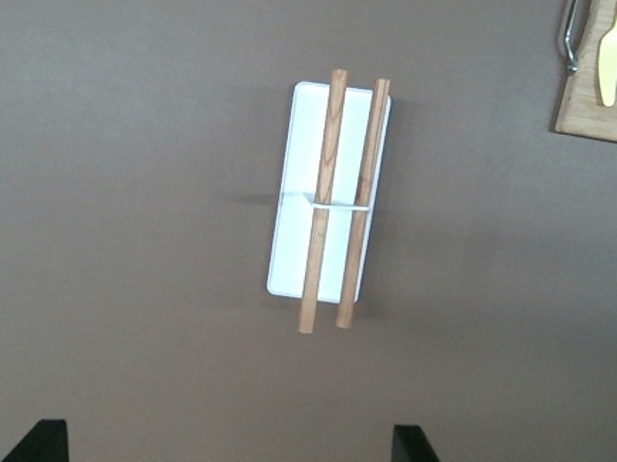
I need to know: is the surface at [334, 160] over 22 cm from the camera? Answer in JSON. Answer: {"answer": true}
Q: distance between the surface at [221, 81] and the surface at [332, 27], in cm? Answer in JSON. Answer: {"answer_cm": 13.3}
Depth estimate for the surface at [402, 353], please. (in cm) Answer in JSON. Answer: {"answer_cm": 66.3}
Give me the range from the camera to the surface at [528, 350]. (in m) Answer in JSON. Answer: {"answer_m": 0.672}
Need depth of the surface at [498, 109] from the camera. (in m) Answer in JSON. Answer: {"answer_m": 0.629}
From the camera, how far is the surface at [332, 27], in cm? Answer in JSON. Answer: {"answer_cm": 60.3}
